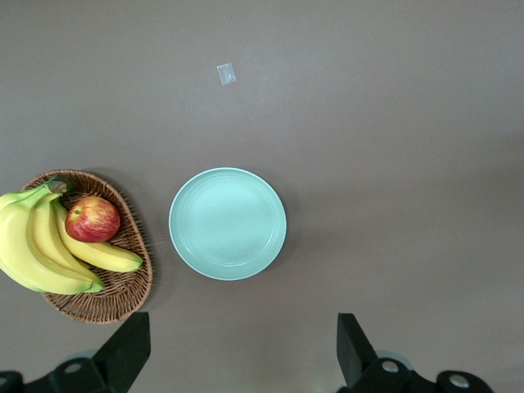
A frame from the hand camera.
Q1. Which direction and how far sideways to align the fingertips with the small pale tag? Use a full sentence.
A1. Taken left-right from the claw, the small pale tag is located 5.1 centimeters left.

Q2. The small pale tag: how far in front of the fingers, along the direction the hand points? Use a full sentence.
A2. Only counting the approach direction, the small pale tag is forward of the fingertip plane by 36.7 centimeters.

Q3. am i left of the red-yellow apple
Reply YES or NO.
A3. NO

Q4. How far away along the pointing direction is the red-yellow apple from the gripper fingertips? Use a full sentence.
A4. The fingertips would come level with the red-yellow apple after a forward move of 31.6 centimeters.

Q5. How far does the hand need to go straight ahead to be even with the pale mint plate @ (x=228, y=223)? Use a full sentence.
A5. The pale mint plate lies ahead of the gripper tips, along the gripper axis, by 39.1 centimeters.

